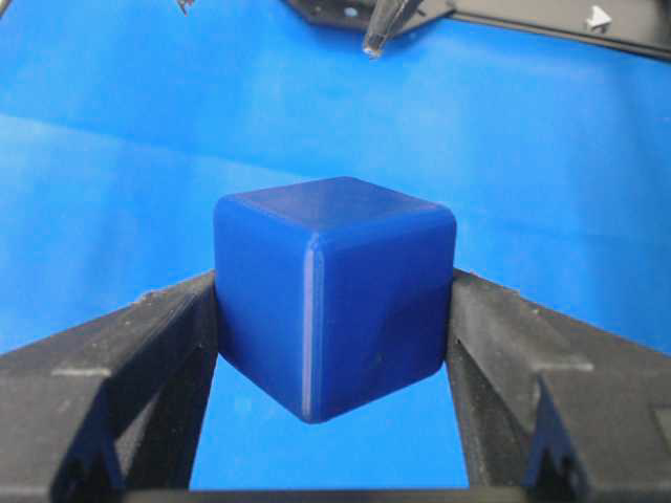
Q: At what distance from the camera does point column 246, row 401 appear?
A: From the viewpoint of this photo, point column 246, row 401 is 434 millimetres away.
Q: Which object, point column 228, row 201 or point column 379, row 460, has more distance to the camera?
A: Between point column 228, row 201 and point column 379, row 460, the object deeper in the scene is point column 379, row 460.
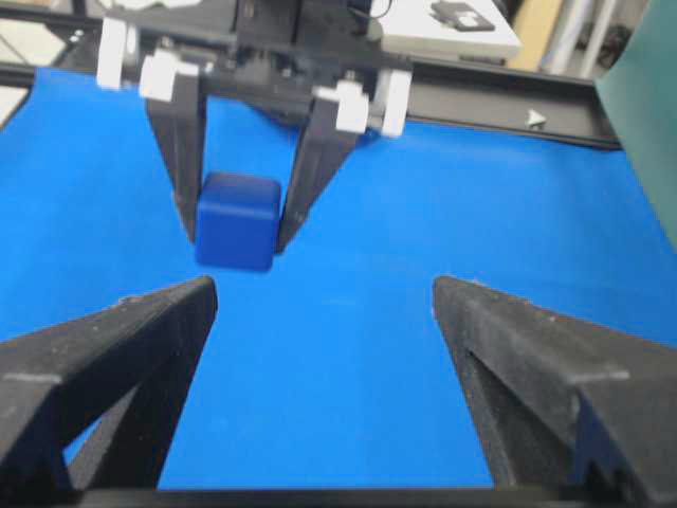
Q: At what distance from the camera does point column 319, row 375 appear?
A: From the viewpoint of this photo, point column 319, row 375 is 497 millimetres away.
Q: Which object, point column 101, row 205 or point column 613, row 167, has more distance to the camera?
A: Between point column 101, row 205 and point column 613, row 167, the object deeper in the scene is point column 613, row 167.
